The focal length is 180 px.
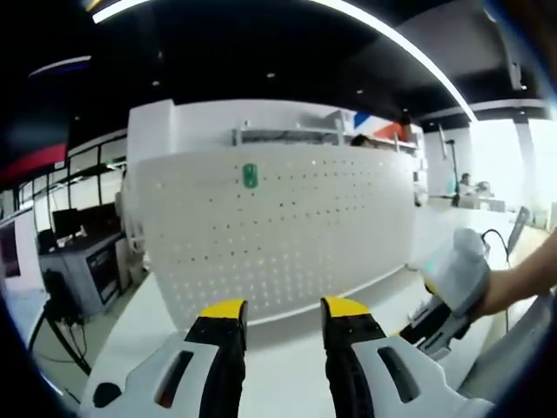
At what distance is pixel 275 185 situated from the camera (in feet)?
1.122

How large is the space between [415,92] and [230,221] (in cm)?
406.2

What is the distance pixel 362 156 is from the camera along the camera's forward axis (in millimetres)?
400

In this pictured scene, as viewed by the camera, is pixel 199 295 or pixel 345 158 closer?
pixel 199 295

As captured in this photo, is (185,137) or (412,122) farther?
(412,122)

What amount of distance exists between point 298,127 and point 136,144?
237.6cm

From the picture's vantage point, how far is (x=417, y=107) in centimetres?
278.5

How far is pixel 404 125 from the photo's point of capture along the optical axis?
3.720m

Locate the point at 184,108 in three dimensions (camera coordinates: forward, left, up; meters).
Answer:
(2.294, 1.539, 1.650)

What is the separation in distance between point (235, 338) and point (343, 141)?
2.840 meters

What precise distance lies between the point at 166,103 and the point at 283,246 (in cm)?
289.9

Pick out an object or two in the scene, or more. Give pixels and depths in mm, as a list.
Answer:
- pegboard [287, 226]: 358 mm

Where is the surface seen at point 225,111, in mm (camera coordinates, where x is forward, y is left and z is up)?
(2516, 874, 1587)

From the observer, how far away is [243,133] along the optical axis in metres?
2.213

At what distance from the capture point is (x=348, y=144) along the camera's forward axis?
2.852 meters

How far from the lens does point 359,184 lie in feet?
1.327

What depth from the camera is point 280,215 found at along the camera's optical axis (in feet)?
1.154

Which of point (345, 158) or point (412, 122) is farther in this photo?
point (412, 122)
